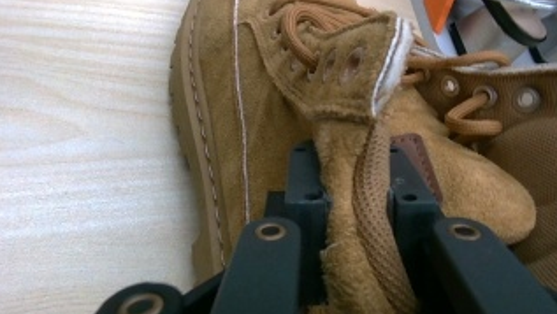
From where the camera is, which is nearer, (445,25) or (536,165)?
(536,165)

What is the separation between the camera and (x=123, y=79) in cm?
21.5

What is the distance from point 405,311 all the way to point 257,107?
0.335 ft

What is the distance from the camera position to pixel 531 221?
104 mm

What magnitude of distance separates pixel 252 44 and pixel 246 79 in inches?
0.65

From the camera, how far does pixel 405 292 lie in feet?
0.25

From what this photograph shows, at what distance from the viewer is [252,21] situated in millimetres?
172

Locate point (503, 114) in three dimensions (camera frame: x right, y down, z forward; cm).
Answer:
(8.0, -1.5, 12.8)

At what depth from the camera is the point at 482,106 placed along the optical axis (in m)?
0.14

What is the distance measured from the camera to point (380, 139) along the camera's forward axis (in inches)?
3.52

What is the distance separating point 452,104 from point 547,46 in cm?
30.3

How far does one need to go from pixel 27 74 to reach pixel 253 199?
0.14 meters

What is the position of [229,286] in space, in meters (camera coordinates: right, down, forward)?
(-0.007, 0.019, 0.059)

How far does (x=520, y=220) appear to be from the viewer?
0.341ft

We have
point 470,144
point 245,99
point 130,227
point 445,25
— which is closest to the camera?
point 470,144

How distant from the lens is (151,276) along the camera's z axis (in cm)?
18.3

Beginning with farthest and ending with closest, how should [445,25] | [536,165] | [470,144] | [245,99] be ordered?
[445,25], [245,99], [470,144], [536,165]

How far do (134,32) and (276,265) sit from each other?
0.21 metres

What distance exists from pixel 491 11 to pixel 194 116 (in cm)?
25.9

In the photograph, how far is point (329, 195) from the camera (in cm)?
8.5

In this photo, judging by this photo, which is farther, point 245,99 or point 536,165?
point 245,99

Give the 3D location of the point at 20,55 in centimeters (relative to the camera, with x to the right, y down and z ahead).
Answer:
(-12.8, -5.1, 20.0)

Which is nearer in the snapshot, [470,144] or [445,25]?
[470,144]
